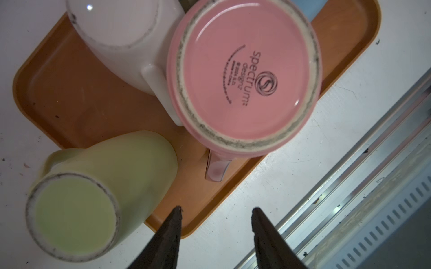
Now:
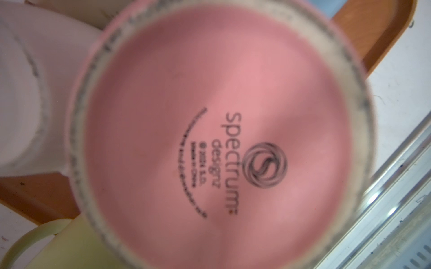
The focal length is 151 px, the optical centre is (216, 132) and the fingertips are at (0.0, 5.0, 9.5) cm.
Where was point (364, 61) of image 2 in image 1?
[343, 62]
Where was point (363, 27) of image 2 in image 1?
[344, 37]
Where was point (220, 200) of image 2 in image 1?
[239, 96]
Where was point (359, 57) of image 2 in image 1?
[339, 58]
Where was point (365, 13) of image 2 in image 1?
[345, 27]
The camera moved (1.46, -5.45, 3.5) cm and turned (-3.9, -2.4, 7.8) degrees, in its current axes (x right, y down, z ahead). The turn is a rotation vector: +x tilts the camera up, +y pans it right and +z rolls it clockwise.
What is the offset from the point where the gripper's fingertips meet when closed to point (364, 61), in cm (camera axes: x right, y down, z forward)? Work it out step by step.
Match in image 1: (343, 62)
Lens distortion: small
Without the rotation = (343, 62) rotated by (3.9, 2.4, -7.8) degrees = (347, 28)
Parallax in y = 28 − 61 = -33 px
Pixels from centre = 28 − 132 = -104 px
Depth = (focal length × move down − pixels from centre × move ahead) ÷ parallax = (151 × (-5.45) − (-104) × 3.5) ÷ (-33) = (-822.95 − (-364)) ÷ (-33) = -458.95 ÷ (-33) = 13.9 cm
Right of the camera ≈ 13.7 cm
Down from the camera ≈ -6.1 cm
Offset = (right, down, depth) − fingertips = (13.7, -6.1, 13.9) − (0.0, 5.0, 9.5) = (13.7, -11.1, 4.4) cm
Would closing now pinch that exact spot? no
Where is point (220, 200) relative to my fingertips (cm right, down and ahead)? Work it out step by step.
Match in image 1: (239, 96)
Lens distortion: small
Without the rotation = (239, 96) rotated by (3.9, 2.4, -7.8) degrees = (240, 81)
Parallax in y = 81 − 200 = -119 px
Pixels from centre = 81 − 132 = -51 px
Depth = (focal length × move down − pixels from centre × move ahead) ÷ parallax = (151 × (-5.45) − (-51) × 3.5) ÷ (-119) = (-822.95 − (-178.5)) ÷ (-119) = -644.45 ÷ (-119) = 5.4 cm
Right of the camera = (x − centre x) × depth ÷ focal length = (220 − 216) × 5.4 ÷ 151 = 0.1 cm
Down from the camera = (y − centre y) × depth ÷ focal length = (200 − 132) × 5.4 ÷ 151 = 2.4 cm
Offset = (right, down, depth) − fingertips = (0.1, 2.4, 5.4) − (0.0, 5.0, 9.5) = (0.1, -2.6, -4.1) cm
Would closing now pinch that exact spot? no
